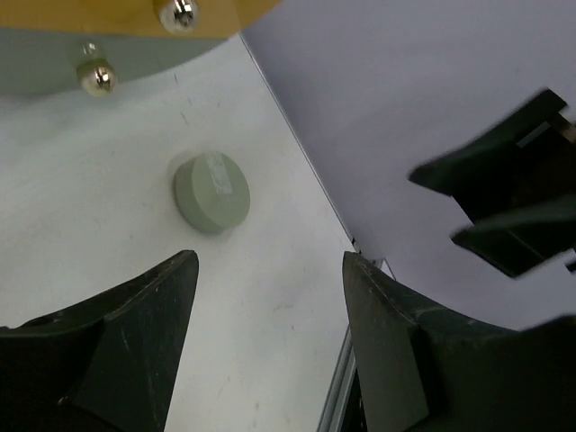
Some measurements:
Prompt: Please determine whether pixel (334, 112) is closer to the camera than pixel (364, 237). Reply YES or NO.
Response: YES

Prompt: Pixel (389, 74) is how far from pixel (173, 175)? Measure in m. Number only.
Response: 0.359

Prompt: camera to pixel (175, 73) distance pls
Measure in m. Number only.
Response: 0.366

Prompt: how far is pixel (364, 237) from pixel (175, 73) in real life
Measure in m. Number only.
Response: 0.463

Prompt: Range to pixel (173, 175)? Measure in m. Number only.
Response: 0.332

